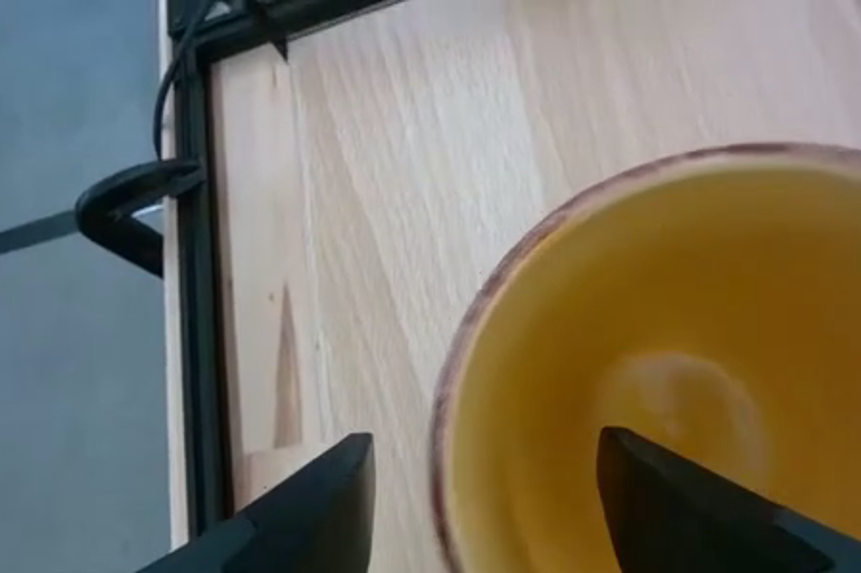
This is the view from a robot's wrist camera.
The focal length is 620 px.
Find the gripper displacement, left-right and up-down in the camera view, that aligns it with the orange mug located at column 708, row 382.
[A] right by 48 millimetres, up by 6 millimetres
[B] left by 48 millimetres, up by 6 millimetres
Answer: [A]
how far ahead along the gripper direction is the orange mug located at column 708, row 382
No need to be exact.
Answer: 21 millimetres
